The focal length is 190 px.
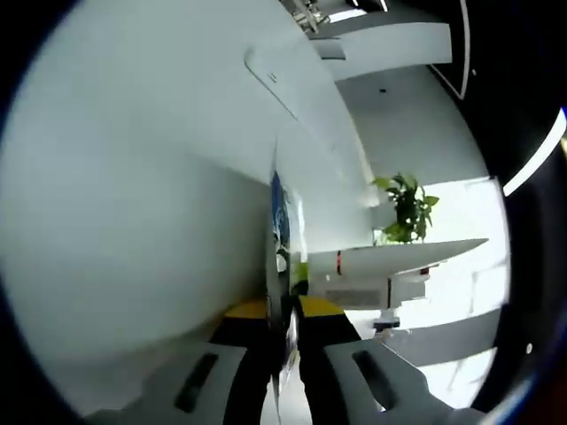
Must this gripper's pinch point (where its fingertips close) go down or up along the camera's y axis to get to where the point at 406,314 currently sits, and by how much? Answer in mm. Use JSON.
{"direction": "down", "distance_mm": 1218}

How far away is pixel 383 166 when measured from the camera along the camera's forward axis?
2272mm

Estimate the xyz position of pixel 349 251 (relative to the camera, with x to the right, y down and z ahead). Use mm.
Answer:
(57, 36, 162)

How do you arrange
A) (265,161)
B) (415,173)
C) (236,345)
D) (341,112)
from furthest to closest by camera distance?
1. (415,173)
2. (341,112)
3. (265,161)
4. (236,345)

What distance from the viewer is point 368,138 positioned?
242.0cm

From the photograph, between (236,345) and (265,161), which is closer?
(236,345)

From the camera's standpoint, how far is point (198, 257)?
83 millimetres

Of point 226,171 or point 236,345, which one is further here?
point 226,171

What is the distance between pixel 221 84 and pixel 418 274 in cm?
21.5

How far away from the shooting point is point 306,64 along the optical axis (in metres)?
0.320

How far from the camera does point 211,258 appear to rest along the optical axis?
0.293 feet

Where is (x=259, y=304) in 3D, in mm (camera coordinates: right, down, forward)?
(-16, 54, 99)

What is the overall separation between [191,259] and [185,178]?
0.040 meters

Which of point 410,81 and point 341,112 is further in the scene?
point 410,81

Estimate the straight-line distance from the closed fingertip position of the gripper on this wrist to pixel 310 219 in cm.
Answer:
9.1

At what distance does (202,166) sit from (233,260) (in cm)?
5.5

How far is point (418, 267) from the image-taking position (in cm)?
11.8

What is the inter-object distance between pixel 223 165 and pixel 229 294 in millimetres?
75

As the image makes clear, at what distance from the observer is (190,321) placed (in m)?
0.070

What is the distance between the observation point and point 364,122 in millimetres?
2460

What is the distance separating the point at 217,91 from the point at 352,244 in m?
0.352

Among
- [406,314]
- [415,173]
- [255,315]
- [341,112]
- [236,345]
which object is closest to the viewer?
[236,345]

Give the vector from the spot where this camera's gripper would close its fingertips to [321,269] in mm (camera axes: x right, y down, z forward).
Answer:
(34, 3, 42)

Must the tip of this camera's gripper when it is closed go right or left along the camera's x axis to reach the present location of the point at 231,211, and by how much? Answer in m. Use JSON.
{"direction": "left", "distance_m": 0.030}

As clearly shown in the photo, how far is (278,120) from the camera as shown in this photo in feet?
0.560

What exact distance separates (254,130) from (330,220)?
0.551 feet

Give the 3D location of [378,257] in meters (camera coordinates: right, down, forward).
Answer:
(0.078, 0.038, 0.143)
